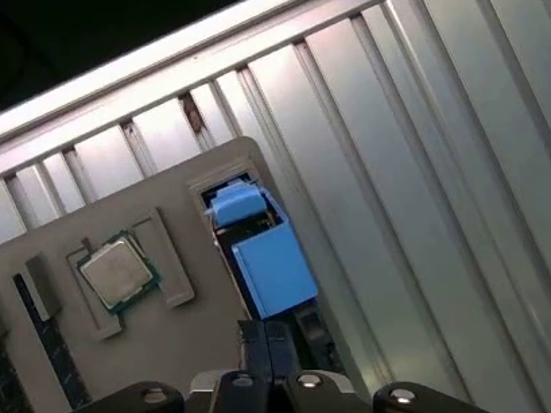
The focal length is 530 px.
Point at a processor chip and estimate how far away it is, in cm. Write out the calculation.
Position in the image: (119, 273)
Edges: (93, 291), (143, 254)
Span in the image = √((143 - 93)² + (291 - 254)²) = 62 px
Physical span ≈ 3.6 cm
Distance from the camera = focal length × physical span / span in the image = 530 × 3.6 / 62 = 30.8 cm
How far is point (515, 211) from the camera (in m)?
0.339
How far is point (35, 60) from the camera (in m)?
1.154
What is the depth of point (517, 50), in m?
0.341
